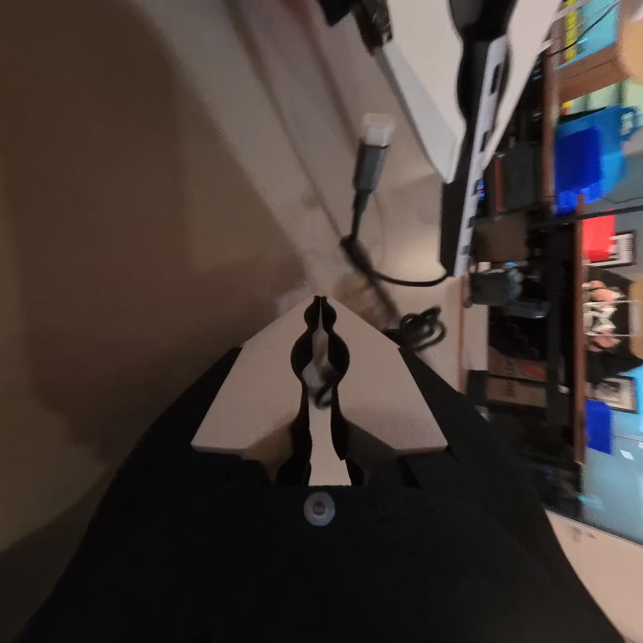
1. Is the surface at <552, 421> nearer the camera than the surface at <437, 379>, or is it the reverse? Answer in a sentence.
Comparing the surface at <552, 421> and the surface at <437, 379>, the smaller distance from the camera belongs to the surface at <437, 379>.
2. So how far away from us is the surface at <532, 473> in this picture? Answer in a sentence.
The range from the camera to the surface at <532, 473> is 122.6 in.
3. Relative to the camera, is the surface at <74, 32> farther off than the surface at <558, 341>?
nope
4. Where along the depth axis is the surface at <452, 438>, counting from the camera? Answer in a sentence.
From the lens, the surface at <452, 438> is about 2.6 in away.
